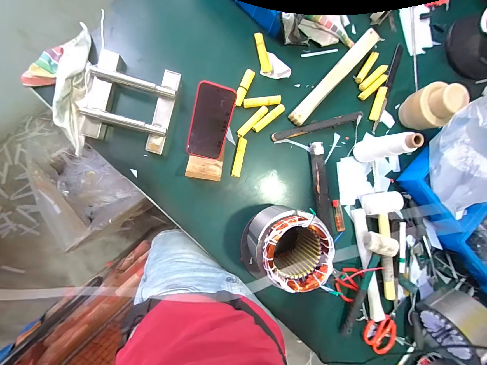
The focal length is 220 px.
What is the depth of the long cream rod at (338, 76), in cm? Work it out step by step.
Opposite edges: (376, 31), (292, 123)
Actual size: about 33.1 cm
Size in the image = sqrt((376 - 292)^2 + (123 - 31)^2) = 125 px
Depth = focal length * actual size / size in the image = 220 * 33.1 / 125 = 58.3 cm
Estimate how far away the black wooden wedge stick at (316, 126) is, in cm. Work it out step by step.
Opposite edges: (271, 138), (363, 114)
Actual size: about 25.4 cm
Size in the image = sqrt((363 - 271)^2 + (138 - 114)^2) = 95 px
Depth = focal length * actual size / size in the image = 220 * 25.4 / 95 = 58.8 cm
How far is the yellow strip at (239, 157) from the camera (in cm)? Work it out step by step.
Opposite edges: (243, 137), (234, 177)
Actual size: about 10.3 cm
Size in the image = sqrt((243 - 234)^2 + (177 - 137)^2) = 41 px
Depth = focal length * actual size / size in the image = 220 * 10.3 / 41 = 55.3 cm
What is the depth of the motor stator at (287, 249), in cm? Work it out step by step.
Opposite edges: (240, 248), (334, 248)
Actual size: about 21.3 cm
Size in the image = 334 - 240 = 94 px
Depth = focal length * actual size / size in the image = 220 * 21.3 / 94 = 49.9 cm
